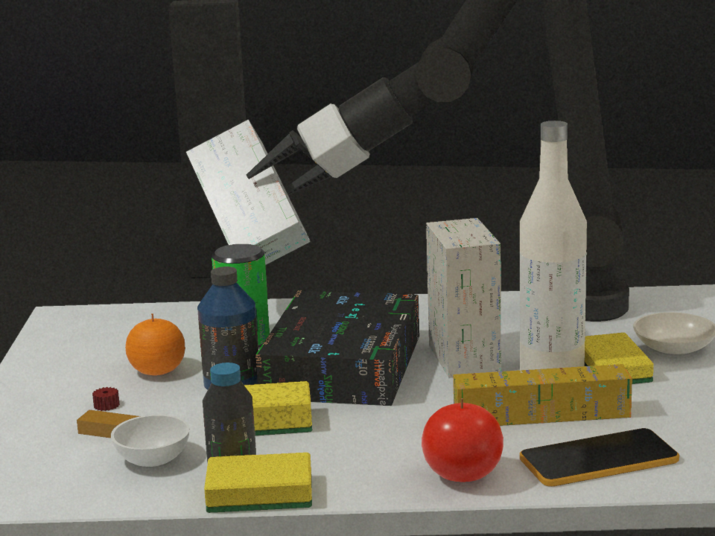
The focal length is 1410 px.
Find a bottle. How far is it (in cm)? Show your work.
Position in the image: (228, 414)
Opposite edges: (224, 362), (231, 455)
Span in the image = sqrt((231 - 224)^2 + (455 - 362)^2) = 93 px
True span: about 9.5 cm
Distance = focal length * true span / span in the image = 1410 * 9.5 / 93 = 144.0 cm
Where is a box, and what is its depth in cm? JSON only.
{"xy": [342, 345], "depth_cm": 162.4}
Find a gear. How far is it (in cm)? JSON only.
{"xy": [106, 398], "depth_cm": 161.4}
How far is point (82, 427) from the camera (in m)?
1.56
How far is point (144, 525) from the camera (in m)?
1.38
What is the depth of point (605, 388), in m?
1.53
